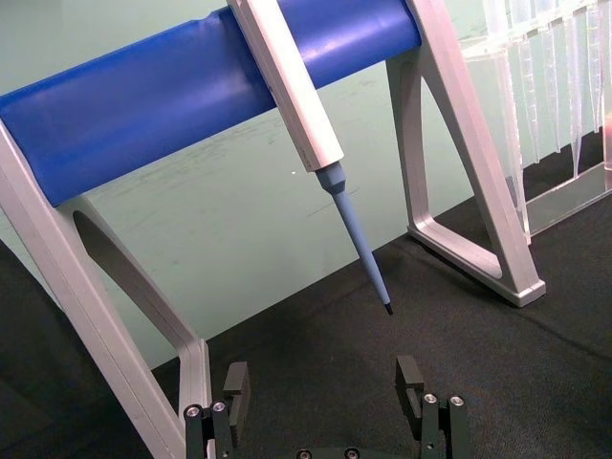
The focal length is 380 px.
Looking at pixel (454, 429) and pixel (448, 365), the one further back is pixel (448, 365).
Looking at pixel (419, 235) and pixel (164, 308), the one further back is pixel (419, 235).
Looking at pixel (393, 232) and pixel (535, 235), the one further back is pixel (393, 232).
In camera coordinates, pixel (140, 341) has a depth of 70.4 cm.
